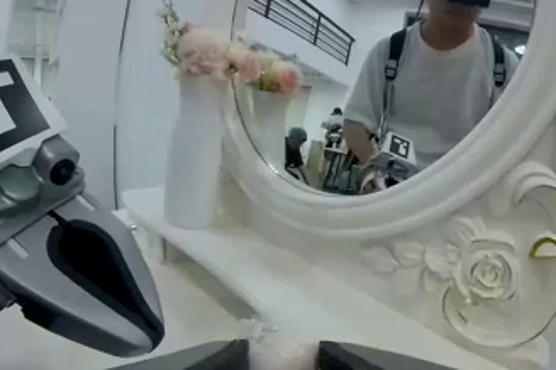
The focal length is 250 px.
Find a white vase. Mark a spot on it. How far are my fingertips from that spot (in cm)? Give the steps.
Where the fingertips would meet: at (268, 333), depth ~ 10.7 cm
White vase: at (192, 179), depth ~ 38.7 cm
Forward = object depth - fingertip depth = 38.7 - 10.7 = 28.0 cm
Right of the fingertips ~ -13.8 cm
Down from the fingertips ~ -10.7 cm
Distance = sqrt(forward**2 + right**2 + down**2) = sqrt(28.0**2 + (-13.8)**2 + (-10.7)**2) = 33.0 cm
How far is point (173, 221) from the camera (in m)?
0.401
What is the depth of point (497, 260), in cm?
19.9
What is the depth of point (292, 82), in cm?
42.1
